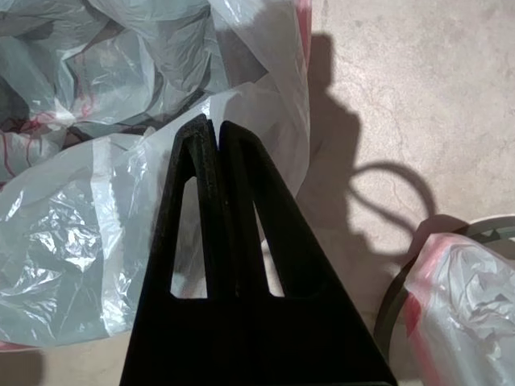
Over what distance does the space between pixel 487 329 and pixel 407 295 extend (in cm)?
7.1

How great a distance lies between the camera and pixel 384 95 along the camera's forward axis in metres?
0.478

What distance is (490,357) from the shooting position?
46.3cm

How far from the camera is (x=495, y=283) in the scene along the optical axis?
1.414 feet

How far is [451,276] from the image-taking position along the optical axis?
1.507 ft

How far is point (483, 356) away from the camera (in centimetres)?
46.5

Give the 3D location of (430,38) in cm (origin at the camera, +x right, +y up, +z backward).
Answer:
(14.7, 13.4, -46.4)

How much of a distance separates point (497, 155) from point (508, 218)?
0.057m

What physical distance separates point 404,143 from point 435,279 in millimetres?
120

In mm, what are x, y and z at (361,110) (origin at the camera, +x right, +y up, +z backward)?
(91, 75, -482)

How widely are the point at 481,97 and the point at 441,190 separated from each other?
3.42 inches

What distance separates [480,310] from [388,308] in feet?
0.267

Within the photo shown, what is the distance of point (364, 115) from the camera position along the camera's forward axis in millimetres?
483

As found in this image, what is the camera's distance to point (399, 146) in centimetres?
48.6

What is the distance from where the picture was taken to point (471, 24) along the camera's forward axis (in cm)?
45.9

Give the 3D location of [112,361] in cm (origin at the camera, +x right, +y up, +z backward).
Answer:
(-15.7, -18.3, -55.6)

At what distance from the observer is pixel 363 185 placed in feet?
1.628

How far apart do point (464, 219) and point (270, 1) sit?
37.3cm
